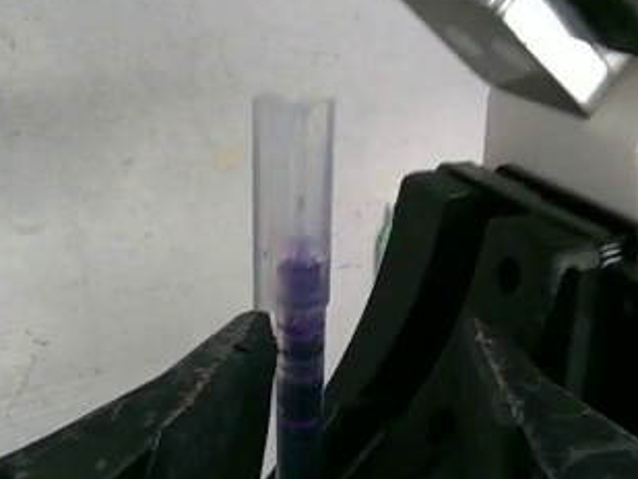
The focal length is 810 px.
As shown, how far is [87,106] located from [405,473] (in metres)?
0.291

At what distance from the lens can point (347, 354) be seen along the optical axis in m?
0.191

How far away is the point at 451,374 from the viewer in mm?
164

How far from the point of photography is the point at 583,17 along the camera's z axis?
0.151 meters

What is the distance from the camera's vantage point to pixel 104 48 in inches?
15.94

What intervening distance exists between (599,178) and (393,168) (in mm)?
383

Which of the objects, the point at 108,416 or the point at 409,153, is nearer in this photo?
the point at 108,416

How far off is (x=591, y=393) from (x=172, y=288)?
0.311 meters

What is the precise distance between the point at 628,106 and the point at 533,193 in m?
0.029

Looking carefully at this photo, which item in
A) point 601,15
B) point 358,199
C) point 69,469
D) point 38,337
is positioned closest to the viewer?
point 69,469

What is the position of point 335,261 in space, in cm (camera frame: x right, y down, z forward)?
(1.1, 1.4, 51.5)

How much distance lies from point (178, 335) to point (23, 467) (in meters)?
0.362

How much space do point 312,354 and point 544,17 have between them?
0.257 feet

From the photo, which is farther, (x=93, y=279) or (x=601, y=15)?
(x=93, y=279)

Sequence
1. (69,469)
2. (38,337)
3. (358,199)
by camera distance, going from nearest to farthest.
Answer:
(69,469) → (38,337) → (358,199)

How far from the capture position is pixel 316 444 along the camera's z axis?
17.3cm

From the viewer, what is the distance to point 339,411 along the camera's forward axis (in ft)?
0.595

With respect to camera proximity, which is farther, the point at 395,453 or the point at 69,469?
the point at 395,453

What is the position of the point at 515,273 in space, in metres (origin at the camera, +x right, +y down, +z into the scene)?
(0.039, 0.007, 0.158)

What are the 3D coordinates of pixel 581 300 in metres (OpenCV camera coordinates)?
(0.049, 0.011, 0.147)

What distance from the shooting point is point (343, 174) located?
515 mm

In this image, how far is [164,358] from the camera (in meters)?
0.437

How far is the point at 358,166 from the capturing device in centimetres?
52.3
